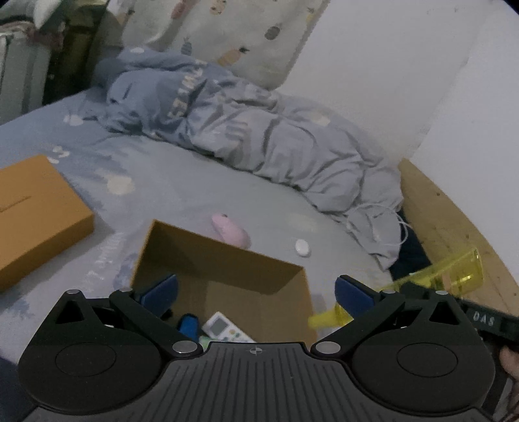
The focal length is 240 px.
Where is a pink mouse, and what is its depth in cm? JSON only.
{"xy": [233, 235], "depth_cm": 57.7}
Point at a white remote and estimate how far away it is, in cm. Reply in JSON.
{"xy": [219, 327], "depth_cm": 38.4}
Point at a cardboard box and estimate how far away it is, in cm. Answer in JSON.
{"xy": [263, 293], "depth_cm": 50.4}
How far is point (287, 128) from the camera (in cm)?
100.4
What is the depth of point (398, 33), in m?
0.965
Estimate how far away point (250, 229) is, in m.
0.667
